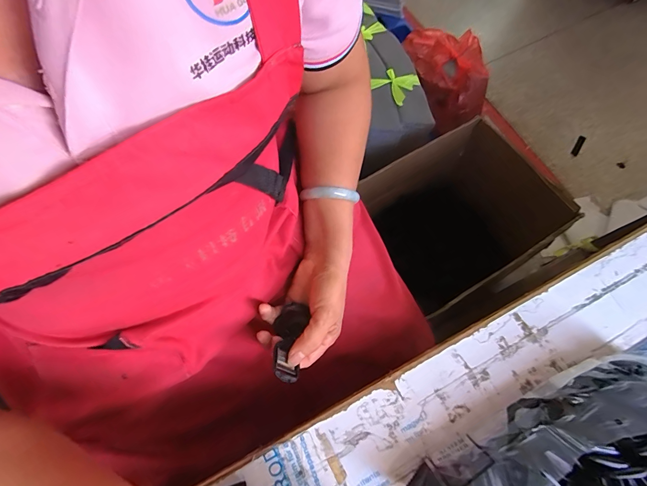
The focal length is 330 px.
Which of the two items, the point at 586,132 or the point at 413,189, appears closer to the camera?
the point at 413,189

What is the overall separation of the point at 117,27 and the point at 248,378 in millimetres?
389

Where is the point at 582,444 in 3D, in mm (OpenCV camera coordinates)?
(208, 161, 266)

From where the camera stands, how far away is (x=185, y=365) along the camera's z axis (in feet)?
1.158

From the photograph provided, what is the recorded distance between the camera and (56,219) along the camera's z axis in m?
0.177

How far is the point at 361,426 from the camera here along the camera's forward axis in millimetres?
324

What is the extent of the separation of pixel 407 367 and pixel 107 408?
31.5cm

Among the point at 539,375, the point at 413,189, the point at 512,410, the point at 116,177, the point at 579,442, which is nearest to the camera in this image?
the point at 116,177

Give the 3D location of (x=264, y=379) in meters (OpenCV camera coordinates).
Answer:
(-0.078, 0.179, 0.435)

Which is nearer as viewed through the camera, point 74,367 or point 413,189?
point 74,367

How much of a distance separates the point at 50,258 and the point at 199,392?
0.278 meters

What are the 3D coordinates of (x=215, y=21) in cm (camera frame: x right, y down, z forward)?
(-6.0, -12.3, 18.5)

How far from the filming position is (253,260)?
339 millimetres

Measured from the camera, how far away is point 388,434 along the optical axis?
32.1 cm

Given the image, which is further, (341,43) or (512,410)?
(512,410)

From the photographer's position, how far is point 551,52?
1.363m

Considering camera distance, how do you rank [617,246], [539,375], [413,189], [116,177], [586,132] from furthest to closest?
[586,132] → [413,189] → [617,246] → [539,375] → [116,177]

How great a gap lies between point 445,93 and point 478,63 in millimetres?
149

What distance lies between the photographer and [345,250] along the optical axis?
36.1 centimetres

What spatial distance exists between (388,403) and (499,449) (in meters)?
0.099

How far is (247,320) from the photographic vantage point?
37.1 cm

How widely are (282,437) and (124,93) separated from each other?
1.023ft

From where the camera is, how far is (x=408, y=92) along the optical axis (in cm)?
97.6
